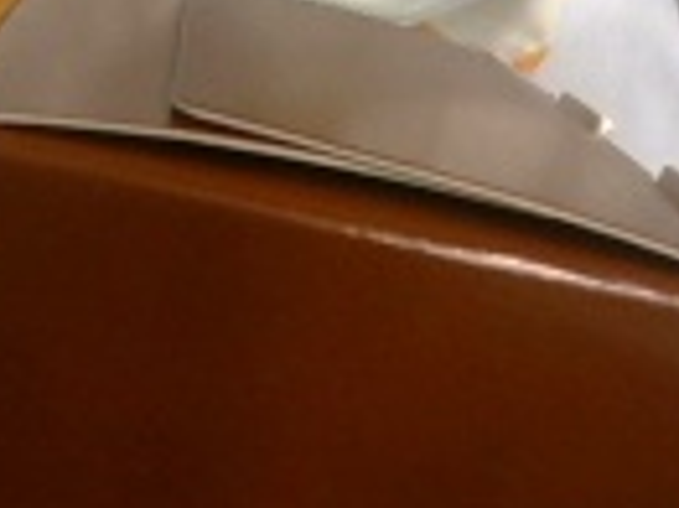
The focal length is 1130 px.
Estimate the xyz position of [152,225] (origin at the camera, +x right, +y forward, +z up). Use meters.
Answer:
(-0.011, 0.064, 0.002)

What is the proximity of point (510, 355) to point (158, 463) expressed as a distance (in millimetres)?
22

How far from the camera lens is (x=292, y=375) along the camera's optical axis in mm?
68

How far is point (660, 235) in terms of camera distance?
74 mm

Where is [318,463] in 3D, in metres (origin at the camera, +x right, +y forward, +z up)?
(-0.002, 0.071, -0.013)

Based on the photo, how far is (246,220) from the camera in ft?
0.211

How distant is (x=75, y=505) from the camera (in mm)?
70

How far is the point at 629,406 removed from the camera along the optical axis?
0.072 m

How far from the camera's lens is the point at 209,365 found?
0.067 meters

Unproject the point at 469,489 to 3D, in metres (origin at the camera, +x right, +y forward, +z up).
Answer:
(0.008, 0.073, -0.015)

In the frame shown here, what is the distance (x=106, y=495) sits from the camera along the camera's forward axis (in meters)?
0.070

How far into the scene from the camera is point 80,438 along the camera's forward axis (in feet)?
0.224

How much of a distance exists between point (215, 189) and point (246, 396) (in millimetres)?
13

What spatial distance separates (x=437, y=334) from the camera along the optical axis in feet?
0.224
